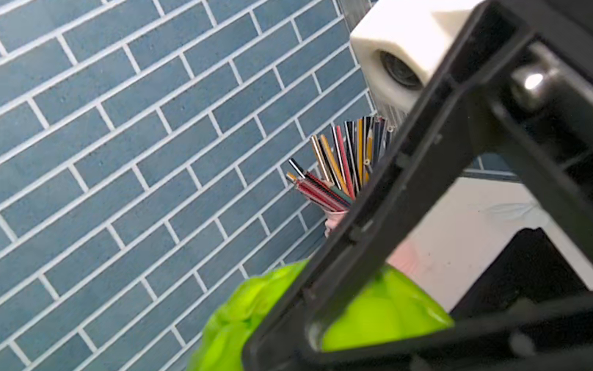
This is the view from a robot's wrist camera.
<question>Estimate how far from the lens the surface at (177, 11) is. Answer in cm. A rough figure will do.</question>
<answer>Approximately 62 cm.</answer>
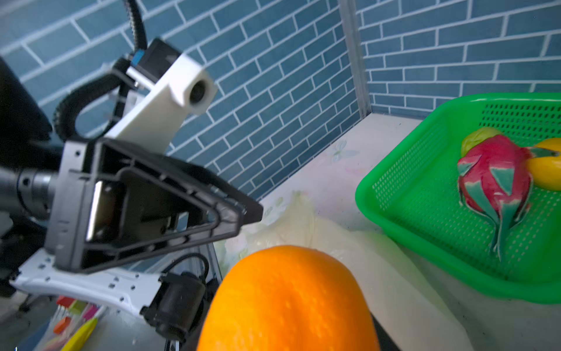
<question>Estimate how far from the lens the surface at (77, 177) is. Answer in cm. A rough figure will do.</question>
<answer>Approximately 9 cm.</answer>
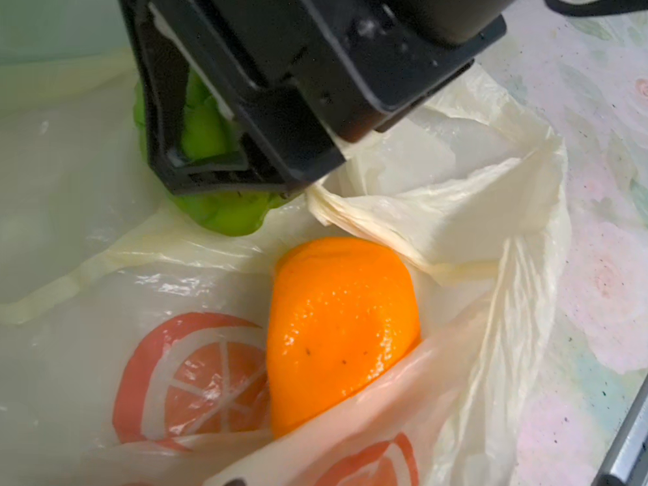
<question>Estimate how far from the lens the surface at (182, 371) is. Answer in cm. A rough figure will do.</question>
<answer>Approximately 19 cm.</answer>
